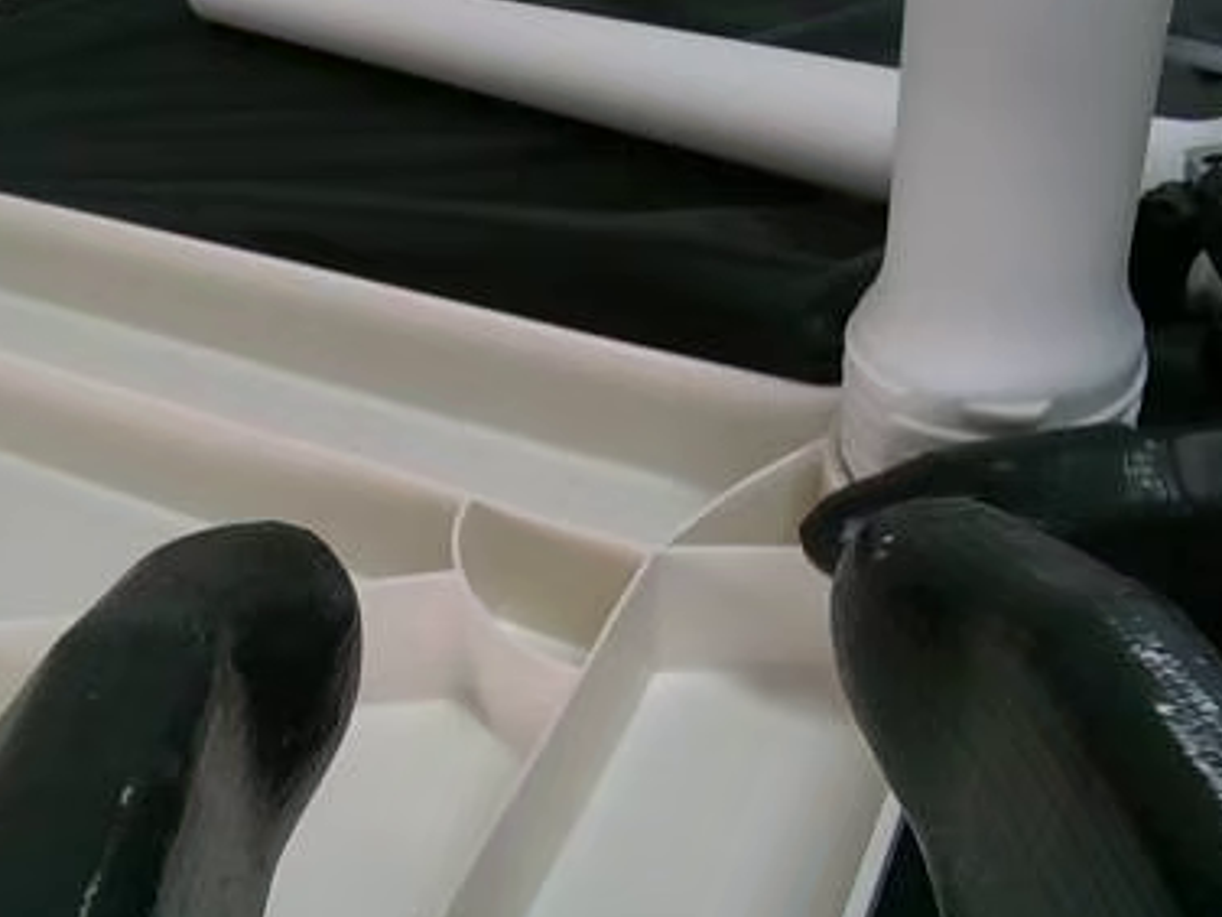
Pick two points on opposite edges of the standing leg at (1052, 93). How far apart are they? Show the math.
True size ≈ 3.7 cm
Edge pixels: (900, 76), (1152, 105)
Size in pixels = √((1152 - 900)² + (105 - 76)²) = 254 px
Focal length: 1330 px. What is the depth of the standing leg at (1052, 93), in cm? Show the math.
Distance = focal length · true size / size in pixels = 1330 · 3.7 / 254 = 19.4 cm
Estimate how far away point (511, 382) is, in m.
0.267
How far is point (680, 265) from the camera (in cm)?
32.9
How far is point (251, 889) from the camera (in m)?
0.083
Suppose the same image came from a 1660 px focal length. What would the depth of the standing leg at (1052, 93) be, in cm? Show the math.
Distance = focal length · true size / size in pixels = 1660 · 3.7 / 254 = 24.2 cm
